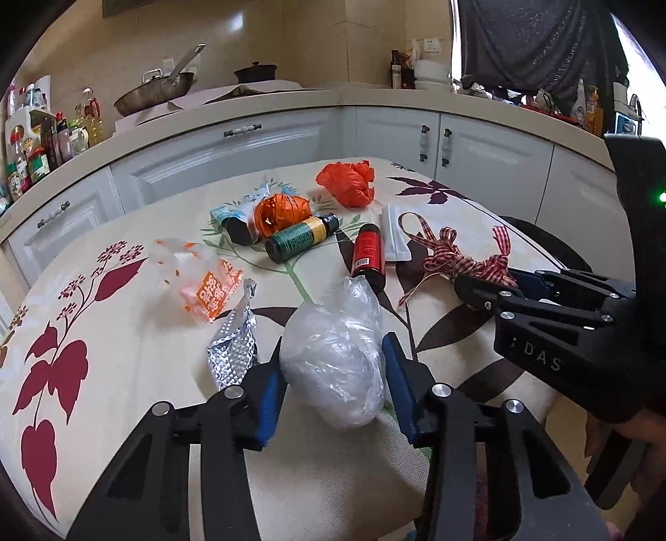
**Question:** Which is nearer to the camera, would you say: the spot at (394, 96) or the spot at (173, 415)?
A) the spot at (173, 415)
B) the spot at (394, 96)
**Answer:** A

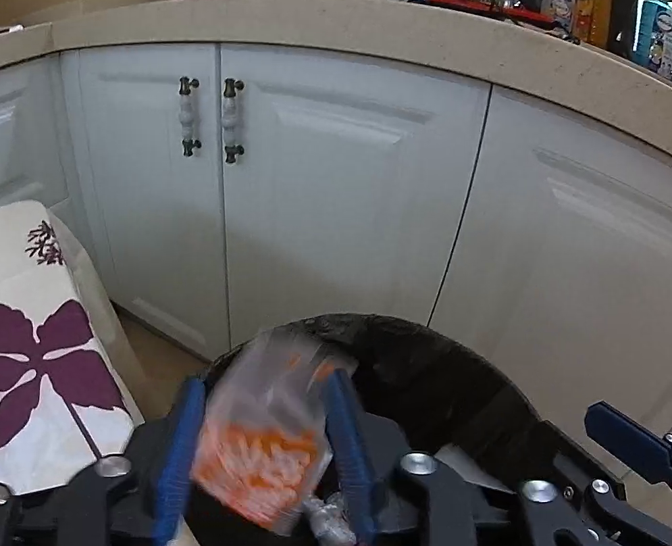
**Question:** Which is nearer to the camera, would you say: the spot at (562, 396) or the spot at (32, 130)?
A) the spot at (562, 396)
B) the spot at (32, 130)
**Answer:** A

